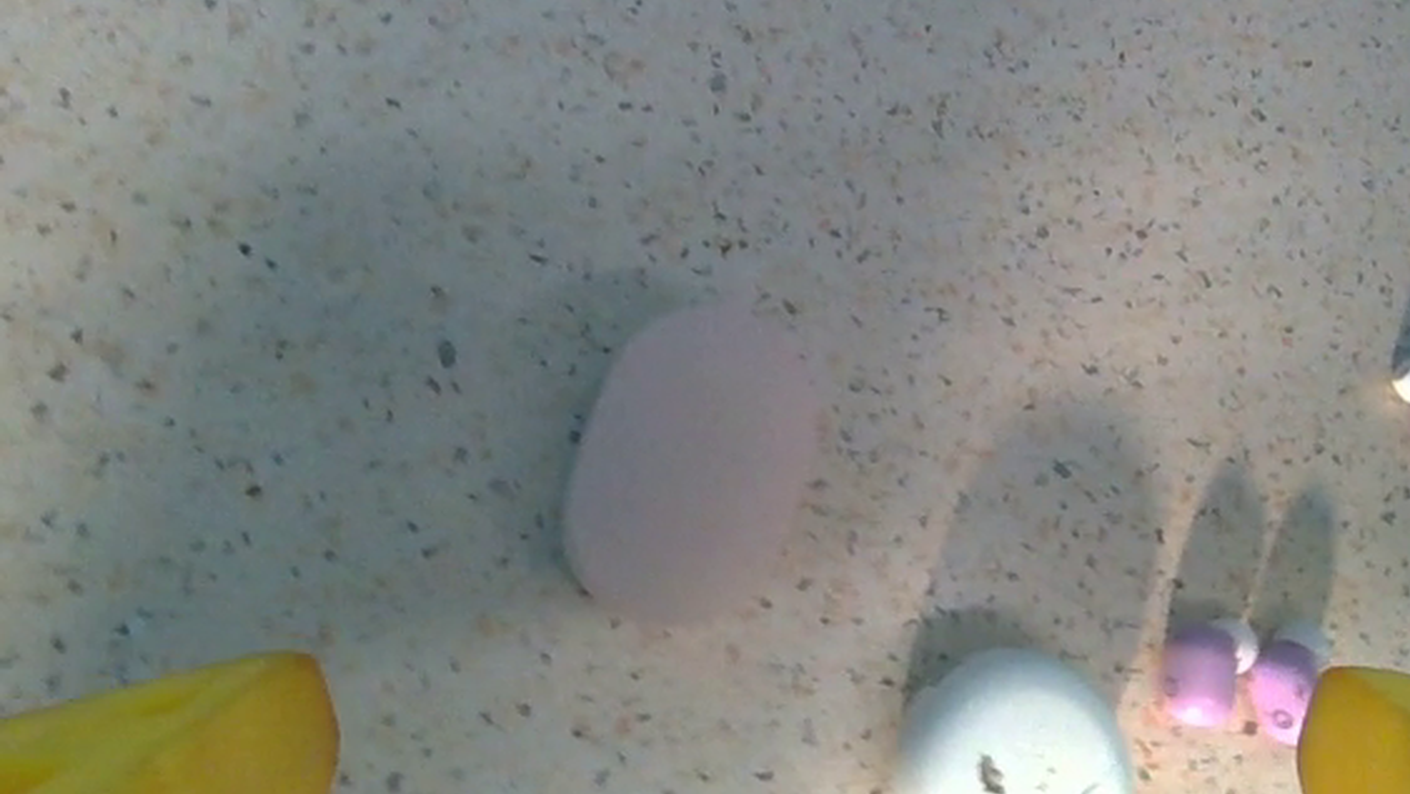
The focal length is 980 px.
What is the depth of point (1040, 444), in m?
0.225
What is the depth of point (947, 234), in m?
0.231
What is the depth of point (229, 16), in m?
0.192
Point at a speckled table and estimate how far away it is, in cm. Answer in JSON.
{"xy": [752, 8], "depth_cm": 22.9}
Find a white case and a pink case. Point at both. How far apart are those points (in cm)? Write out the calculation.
White case: at (1013, 785), depth ~ 18.2 cm
Pink case: at (689, 464), depth ~ 19.7 cm
Gap in the image plane ~ 8.5 cm
Depth gap = 19.7 - 18.2 = 1.5 cm
Total distance = sqrt(gap in the image plane**2 + depth gap**2) = sqrt(8.5**2 + 1.5**2) = 8.6 cm
